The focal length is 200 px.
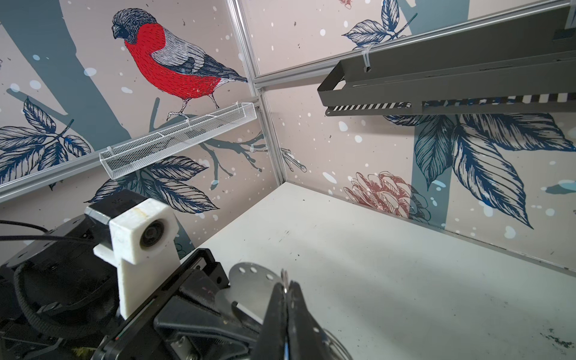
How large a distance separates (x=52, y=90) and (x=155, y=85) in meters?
0.213

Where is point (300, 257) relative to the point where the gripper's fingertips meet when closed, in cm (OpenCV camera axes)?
(3.8, 15.6, 46.2)

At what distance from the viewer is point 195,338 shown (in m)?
0.152

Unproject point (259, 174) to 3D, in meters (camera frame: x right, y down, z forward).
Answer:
(-0.126, -0.011, 0.908)

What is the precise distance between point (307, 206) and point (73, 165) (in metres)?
0.657

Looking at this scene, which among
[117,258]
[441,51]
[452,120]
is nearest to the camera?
[117,258]

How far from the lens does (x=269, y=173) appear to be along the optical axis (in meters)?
0.946

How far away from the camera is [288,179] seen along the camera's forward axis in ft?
3.168

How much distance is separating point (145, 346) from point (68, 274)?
95mm

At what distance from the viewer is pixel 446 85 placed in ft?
0.936

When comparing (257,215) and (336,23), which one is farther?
(257,215)

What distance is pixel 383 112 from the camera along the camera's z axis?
38.6 cm

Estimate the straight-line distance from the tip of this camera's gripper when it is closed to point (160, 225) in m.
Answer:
0.103

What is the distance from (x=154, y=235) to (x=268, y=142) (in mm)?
784

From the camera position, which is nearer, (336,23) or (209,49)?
(336,23)

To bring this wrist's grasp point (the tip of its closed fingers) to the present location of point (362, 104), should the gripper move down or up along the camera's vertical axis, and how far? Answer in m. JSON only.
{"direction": "up", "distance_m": 0.183}

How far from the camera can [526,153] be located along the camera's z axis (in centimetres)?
38.0

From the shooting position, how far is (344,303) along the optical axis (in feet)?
1.406

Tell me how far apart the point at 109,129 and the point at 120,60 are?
6.90 inches

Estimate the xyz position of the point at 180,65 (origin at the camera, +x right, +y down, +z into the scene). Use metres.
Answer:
(-0.336, -0.328, 0.636)

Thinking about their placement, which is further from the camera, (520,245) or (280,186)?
(280,186)

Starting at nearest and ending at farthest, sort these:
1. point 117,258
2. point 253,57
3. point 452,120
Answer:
point 117,258
point 452,120
point 253,57

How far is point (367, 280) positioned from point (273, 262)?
0.804 feet

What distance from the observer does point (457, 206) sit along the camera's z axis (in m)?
0.501

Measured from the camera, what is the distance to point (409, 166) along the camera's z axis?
54.7 centimetres

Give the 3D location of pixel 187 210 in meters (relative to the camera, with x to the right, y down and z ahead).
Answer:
(-0.360, 0.114, 0.727)

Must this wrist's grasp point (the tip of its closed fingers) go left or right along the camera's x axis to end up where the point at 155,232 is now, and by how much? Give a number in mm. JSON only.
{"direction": "left", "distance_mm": 90}
